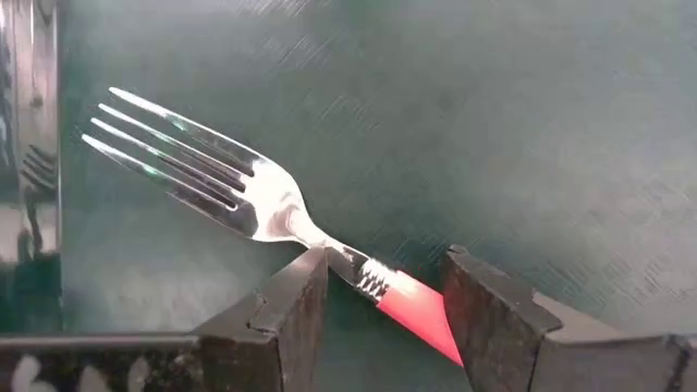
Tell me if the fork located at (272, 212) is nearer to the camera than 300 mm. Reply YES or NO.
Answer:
YES
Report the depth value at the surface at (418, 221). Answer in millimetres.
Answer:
116 mm
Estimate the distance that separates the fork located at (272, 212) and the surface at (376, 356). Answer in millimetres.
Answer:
59 mm
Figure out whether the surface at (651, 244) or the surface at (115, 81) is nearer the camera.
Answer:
the surface at (651, 244)
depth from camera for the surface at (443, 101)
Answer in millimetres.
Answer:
115 mm
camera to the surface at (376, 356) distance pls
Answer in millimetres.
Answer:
117 mm
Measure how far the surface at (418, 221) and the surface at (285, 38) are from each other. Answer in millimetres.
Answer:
78 mm
